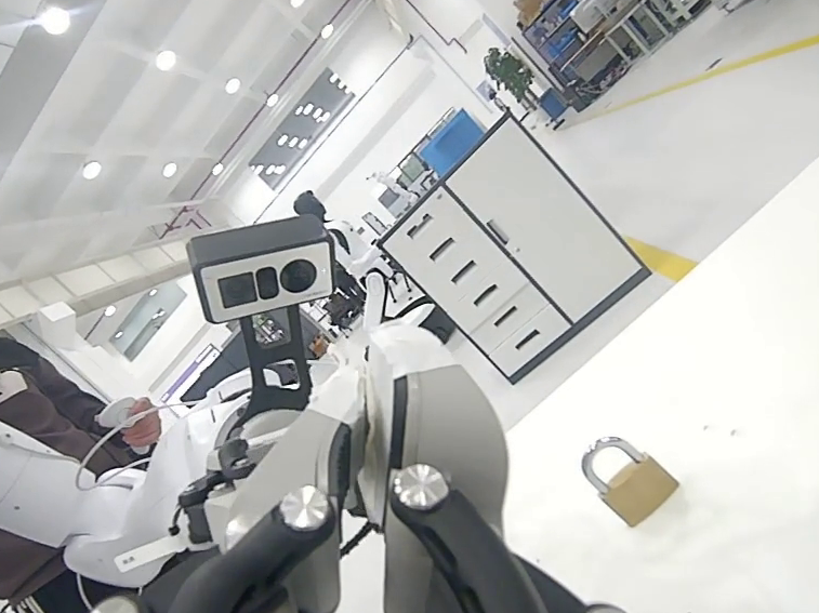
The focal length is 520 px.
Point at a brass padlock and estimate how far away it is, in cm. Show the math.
Position in the image: (642, 484)
Edges: (603, 499), (647, 455)
Span in the image = sqrt((647 - 603)^2 + (499 - 455)^2) = 62 px
Actual span: about 4.1 cm
Distance from the camera = focal length * actual span / span in the image = 520 * 4.1 / 62 = 34.4 cm
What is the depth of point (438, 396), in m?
0.10
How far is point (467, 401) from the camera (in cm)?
9.8
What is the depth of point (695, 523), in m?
0.31
